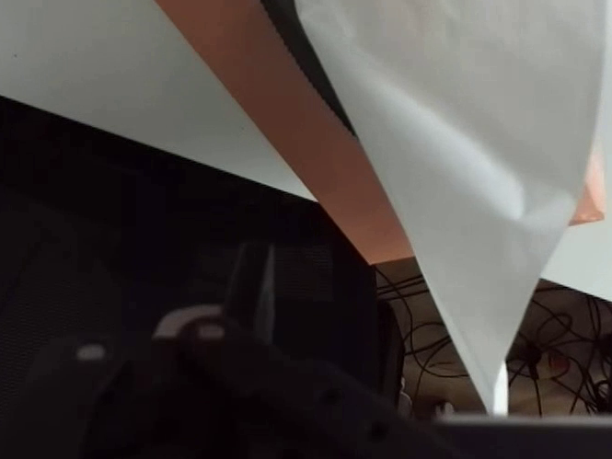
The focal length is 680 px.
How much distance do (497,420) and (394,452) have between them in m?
0.024

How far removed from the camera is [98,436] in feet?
0.305

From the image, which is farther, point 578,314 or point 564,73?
point 578,314

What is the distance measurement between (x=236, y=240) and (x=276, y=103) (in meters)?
0.391

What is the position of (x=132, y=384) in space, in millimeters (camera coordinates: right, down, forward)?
(-28, 25, 110)

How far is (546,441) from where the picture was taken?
9.3 centimetres

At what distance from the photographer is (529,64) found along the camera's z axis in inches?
7.22

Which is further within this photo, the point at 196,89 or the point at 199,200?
the point at 199,200

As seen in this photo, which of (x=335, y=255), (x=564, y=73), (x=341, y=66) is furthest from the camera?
(x=335, y=255)

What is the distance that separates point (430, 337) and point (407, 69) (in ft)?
6.125

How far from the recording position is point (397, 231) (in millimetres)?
316

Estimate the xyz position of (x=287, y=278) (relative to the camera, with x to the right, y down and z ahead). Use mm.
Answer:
(-17, 44, 621)

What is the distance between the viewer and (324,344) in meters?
0.583

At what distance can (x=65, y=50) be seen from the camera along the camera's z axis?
0.435m

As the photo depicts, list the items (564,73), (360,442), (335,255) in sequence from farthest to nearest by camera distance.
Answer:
(335,255), (564,73), (360,442)

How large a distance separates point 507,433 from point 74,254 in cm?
60.8

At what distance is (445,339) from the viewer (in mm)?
1988

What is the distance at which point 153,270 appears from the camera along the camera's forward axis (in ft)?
2.161

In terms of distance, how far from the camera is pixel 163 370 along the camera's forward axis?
114 millimetres

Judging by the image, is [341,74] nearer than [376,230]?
Yes

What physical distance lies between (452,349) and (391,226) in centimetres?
179.4

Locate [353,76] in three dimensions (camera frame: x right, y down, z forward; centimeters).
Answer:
(1.5, -4.8, 20.8)

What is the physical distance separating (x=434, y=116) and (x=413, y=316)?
69.90 inches
